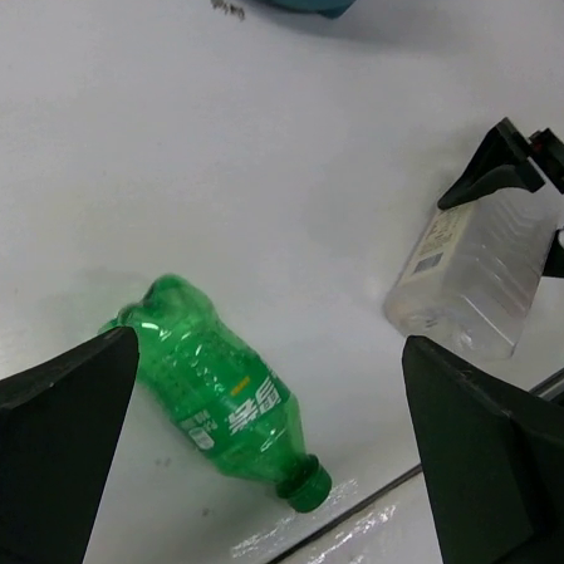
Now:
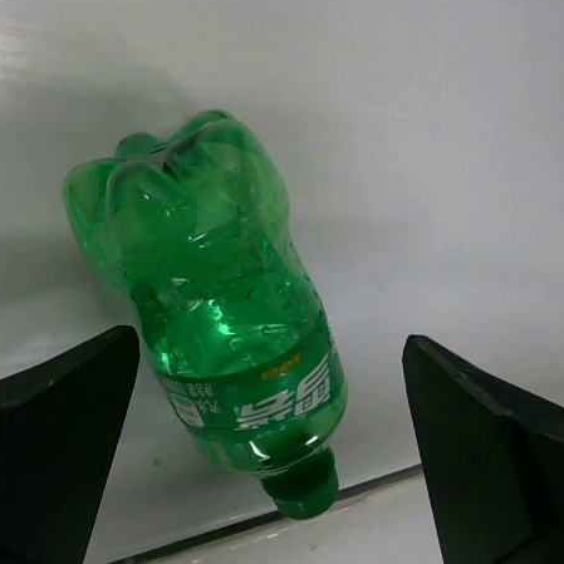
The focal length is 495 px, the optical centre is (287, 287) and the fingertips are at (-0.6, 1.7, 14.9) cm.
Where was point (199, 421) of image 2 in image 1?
[210, 441]
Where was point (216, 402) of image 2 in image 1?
[213, 420]
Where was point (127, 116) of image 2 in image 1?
[119, 297]
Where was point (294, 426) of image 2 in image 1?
[265, 422]
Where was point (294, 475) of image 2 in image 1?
[293, 475]
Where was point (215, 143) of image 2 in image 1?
[164, 290]
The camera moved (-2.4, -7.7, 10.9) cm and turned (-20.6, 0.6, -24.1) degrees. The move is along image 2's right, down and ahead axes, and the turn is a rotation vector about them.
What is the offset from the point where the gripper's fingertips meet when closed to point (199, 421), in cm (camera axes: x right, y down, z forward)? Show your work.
Same point in image 1: (210, 441)
Lens distortion: small
Corrected for the turn = (210, 441) rotated by (20.6, -0.6, 24.1) degrees = (189, 219)
Shift in y = 219 - 421 = -202 px
Pixels from centre = 219 - 287 = -68 px
Depth = (focal length · move down - pixels from centre · move ahead) / shift = (495 · (-7.7) - (-68) · 10.9) / (-202) = (-3811.5 - (-741.2)) / (-202) = -3070.3 / (-202) = 15.2 cm
Right of the camera = (x - centre x) · depth / focal length = (199 - 287) · 15.2 / 495 = -2.7 cm
Down from the camera = (y - centre y) · depth / focal length = (421 - 287) · 15.2 / 495 = 4.1 cm
From the fingertips = (right, down, depth) - fingertips = (-2.7, 4.1, 15.2) - (-0.6, 1.7, 14.9) = (-2.1, 2.4, 0.3) cm
Between the fingers? maybe
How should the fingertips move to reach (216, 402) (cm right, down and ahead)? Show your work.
Same point in image 1: (213, 420)
Lens distortion: small
Corrected for the turn = (213, 420) rotated by (20.6, -0.6, 24.1) degrees = (199, 202)
Shift in y = 202 - 402 = -200 px
Pixels from centre = 202 - 287 = -85 px
Depth = (focal length · move down - pixels from centre · move ahead) / shift = (495 · (-7.7) - (-85) · 10.9) / (-200) = (-3811.5 - (-926.5)) / (-200) = -2885 / (-200) = 14.4 cm
Right of the camera = (x - centre x) · depth / focal length = (216 - 287) · 14.4 / 495 = -2.1 cm
Down from the camera = (y - centre y) · depth / focal length = (402 - 287) · 14.4 / 495 = 3.3 cm
From the fingertips = (right, down, depth) - fingertips = (-2.1, 3.3, 14.4) - (-0.6, 1.7, 14.9) = (-1.5, 1.6, -0.5) cm
Between the fingers? yes
